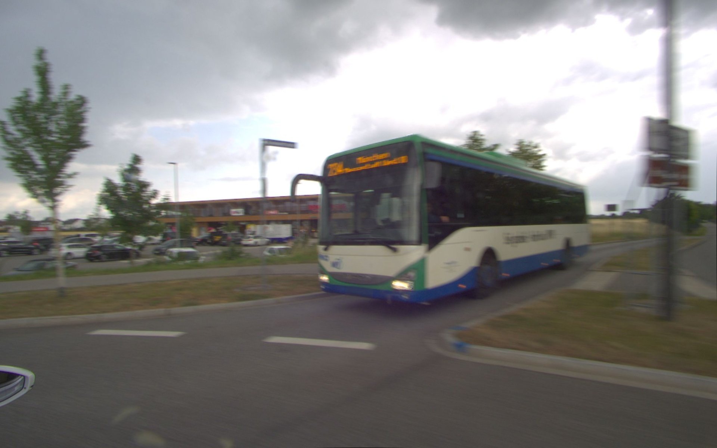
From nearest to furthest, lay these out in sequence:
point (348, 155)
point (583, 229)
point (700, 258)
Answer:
point (348, 155)
point (583, 229)
point (700, 258)

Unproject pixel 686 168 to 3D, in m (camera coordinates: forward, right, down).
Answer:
(6.25, 5.59, -1.03)

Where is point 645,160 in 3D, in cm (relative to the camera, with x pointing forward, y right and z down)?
(544, 425, -100)

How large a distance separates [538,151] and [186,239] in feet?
99.7

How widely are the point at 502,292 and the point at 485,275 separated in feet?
3.74

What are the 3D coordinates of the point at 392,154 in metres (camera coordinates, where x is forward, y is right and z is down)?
(6.40, 0.58, -1.28)

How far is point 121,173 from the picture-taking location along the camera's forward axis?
1680 cm

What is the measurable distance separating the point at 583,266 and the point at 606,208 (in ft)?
88.7

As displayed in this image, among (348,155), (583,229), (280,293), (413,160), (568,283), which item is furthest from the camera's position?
(583,229)

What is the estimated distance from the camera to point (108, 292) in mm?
9154

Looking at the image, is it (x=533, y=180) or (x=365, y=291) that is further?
(x=533, y=180)

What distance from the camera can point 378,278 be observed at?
6309mm

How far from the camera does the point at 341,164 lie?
7.27m

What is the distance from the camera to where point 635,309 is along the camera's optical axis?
235 inches

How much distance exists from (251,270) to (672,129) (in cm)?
1173

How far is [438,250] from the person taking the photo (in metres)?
6.21

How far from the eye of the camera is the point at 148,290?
9.25 metres

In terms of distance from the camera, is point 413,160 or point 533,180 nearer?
point 413,160

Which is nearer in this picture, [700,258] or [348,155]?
[348,155]

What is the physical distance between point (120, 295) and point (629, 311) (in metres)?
10.3

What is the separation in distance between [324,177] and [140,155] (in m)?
14.2

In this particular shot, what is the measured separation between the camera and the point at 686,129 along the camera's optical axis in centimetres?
623

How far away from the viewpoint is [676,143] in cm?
530
